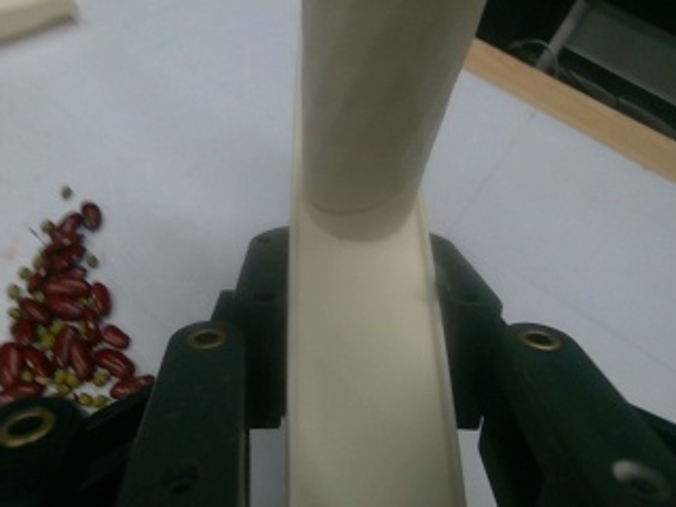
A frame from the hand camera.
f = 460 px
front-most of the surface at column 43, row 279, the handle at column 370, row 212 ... The handle at column 370, row 212.
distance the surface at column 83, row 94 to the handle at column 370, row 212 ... 21.8 centimetres.
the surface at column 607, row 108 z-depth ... 38.7 centimetres.
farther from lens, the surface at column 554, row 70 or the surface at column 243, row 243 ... The surface at column 554, row 70.
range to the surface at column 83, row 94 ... 23.9 centimetres.
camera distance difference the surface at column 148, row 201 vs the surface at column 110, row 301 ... 3.2 centimetres.
